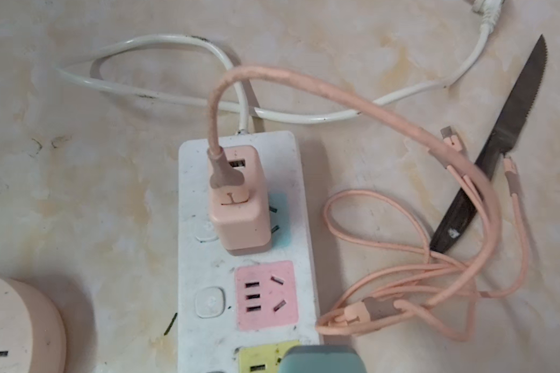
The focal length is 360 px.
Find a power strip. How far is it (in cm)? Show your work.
Location: (248, 299)
Opposite edges: (178, 336), (320, 337)
Size in pixels = √((320 - 178)² + (337 - 336)²) = 142 px
True size ≈ 7.7 cm
Distance = focal length · true size / size in pixels = 360 · 7.7 / 142 = 19.5 cm
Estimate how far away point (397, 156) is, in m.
0.272
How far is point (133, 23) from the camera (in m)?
0.310
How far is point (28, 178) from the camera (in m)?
0.257
